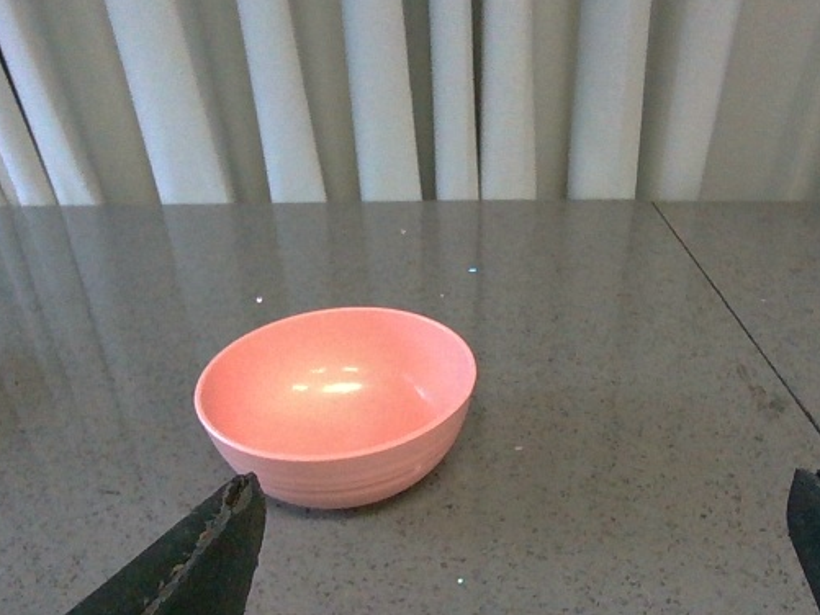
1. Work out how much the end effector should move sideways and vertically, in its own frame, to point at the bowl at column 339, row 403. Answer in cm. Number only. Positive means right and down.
(-7.5, 15.1)
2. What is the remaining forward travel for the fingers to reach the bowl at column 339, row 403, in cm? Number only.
23.3
